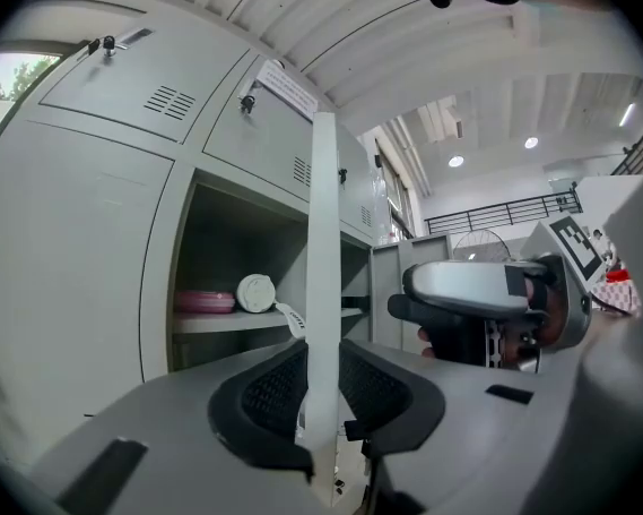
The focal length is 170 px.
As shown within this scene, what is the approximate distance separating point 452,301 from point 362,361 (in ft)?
0.201

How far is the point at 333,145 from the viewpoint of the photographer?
120 millimetres

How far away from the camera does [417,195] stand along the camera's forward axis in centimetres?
541.8

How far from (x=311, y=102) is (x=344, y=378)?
0.664 metres

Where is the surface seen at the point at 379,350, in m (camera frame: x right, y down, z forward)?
(0.032, 0.052, 0.087)

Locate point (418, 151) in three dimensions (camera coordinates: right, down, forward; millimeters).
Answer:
(2905, -3160, 4196)

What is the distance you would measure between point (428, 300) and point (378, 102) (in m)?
1.747

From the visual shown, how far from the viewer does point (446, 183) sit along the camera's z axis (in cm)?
479.2

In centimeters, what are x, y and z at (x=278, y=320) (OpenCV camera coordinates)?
(-8.6, 12.8, 32.8)

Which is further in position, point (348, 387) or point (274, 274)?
point (274, 274)

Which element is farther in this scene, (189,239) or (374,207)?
(374,207)

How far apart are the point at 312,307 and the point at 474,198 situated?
21.778ft

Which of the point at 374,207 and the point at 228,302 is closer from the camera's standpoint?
the point at 228,302

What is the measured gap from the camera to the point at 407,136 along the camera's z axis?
360.3 centimetres

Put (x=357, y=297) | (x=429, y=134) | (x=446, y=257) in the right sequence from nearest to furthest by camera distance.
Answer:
(x=446, y=257)
(x=357, y=297)
(x=429, y=134)

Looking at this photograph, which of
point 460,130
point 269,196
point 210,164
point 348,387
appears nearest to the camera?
point 348,387

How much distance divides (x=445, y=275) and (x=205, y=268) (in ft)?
2.000

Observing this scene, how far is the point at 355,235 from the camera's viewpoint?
0.503 metres

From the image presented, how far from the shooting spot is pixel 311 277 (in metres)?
0.106

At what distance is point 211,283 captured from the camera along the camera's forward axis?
0.503 m

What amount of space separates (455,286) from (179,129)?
36.2 cm

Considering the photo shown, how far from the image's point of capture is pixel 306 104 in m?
0.412

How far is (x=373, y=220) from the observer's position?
2.069ft
